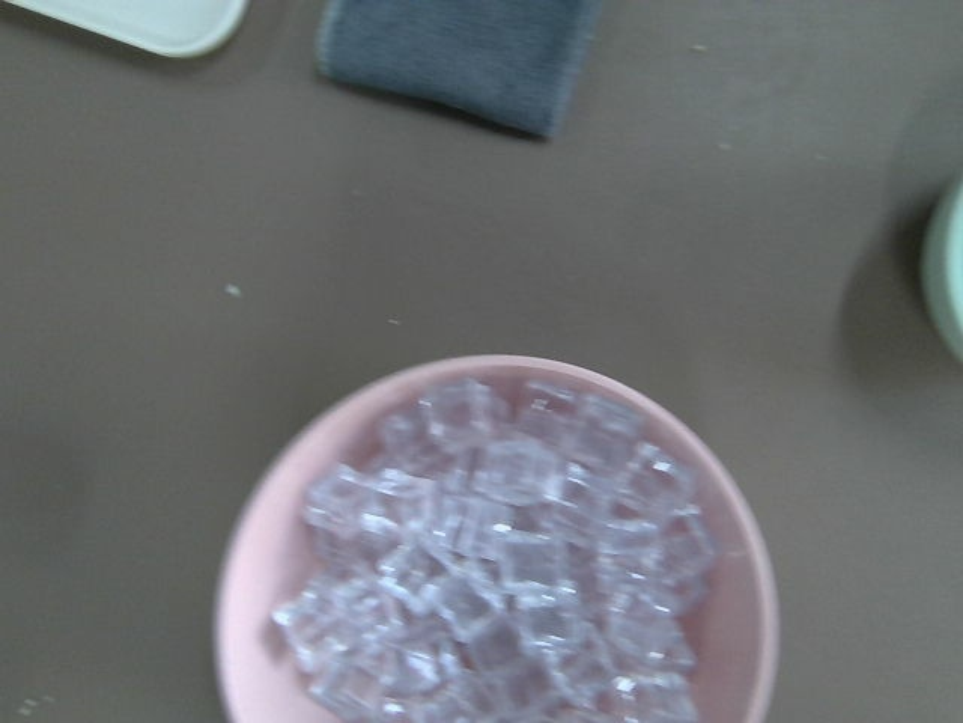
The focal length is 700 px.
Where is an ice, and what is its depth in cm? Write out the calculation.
Pixel: (516, 470)
Opposite edges: (481, 459), (553, 483)
Apparent size = sqrt((553 - 481)**2 + (483 - 459)**2) = 76 px
Physical size ~ 3.0 cm
Distance from the camera = focal length * physical size / apparent size = 700 * 3.0 / 76 = 27.6 cm
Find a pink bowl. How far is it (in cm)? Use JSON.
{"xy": [733, 631], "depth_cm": 26.1}
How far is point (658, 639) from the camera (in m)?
0.275
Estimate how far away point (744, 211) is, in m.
0.337
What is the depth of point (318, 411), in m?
0.351
